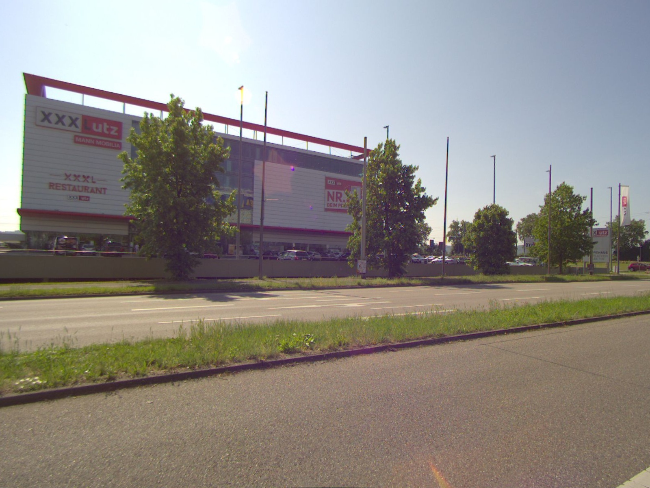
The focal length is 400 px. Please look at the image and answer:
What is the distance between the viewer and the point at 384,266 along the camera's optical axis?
32.7 meters

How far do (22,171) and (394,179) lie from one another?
64.7 meters

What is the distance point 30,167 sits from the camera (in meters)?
66.3

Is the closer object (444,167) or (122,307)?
(122,307)

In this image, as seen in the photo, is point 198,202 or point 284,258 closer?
point 198,202

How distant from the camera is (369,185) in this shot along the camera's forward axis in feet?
100

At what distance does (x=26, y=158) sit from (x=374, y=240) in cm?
6538

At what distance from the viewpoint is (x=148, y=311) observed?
1037 centimetres

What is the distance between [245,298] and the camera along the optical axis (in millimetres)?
13882

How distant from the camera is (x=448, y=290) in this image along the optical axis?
57.2ft

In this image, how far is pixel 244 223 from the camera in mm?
80154

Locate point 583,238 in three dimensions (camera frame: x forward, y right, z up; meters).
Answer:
(43.38, 28.39, 0.59)

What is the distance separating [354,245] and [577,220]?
29.6 metres

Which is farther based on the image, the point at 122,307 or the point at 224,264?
the point at 224,264

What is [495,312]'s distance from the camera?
8.63m

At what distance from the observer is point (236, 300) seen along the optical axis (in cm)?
1294

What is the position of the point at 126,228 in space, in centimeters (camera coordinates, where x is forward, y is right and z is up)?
(7373, -3631, 263)

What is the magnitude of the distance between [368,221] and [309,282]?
12123 mm

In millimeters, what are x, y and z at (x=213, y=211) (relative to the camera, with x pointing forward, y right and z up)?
(22921, -6340, 1763)

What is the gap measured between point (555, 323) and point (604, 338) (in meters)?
1.33

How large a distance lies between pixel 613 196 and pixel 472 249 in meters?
26.4

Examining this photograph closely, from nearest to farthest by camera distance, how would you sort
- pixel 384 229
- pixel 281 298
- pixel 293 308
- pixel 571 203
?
1. pixel 293 308
2. pixel 281 298
3. pixel 384 229
4. pixel 571 203

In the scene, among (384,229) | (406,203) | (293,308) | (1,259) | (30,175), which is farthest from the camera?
(30,175)
